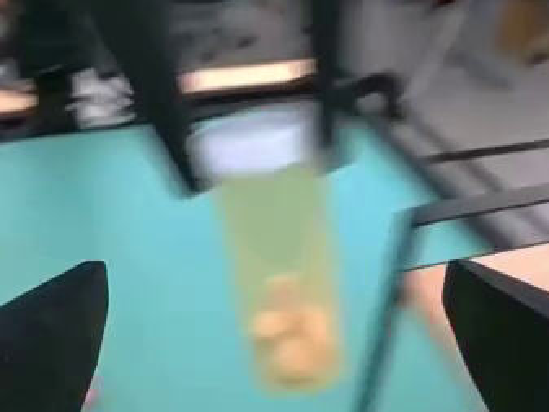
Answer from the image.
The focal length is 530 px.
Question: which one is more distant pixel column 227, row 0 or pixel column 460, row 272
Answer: pixel column 227, row 0

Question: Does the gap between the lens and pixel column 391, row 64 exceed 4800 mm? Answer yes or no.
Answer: no

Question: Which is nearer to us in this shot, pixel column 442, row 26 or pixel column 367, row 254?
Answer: pixel column 367, row 254

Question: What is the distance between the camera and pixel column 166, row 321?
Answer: 391 mm

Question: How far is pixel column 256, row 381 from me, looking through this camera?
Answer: 356 mm

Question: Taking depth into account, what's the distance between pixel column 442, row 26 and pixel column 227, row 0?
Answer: 1613 mm

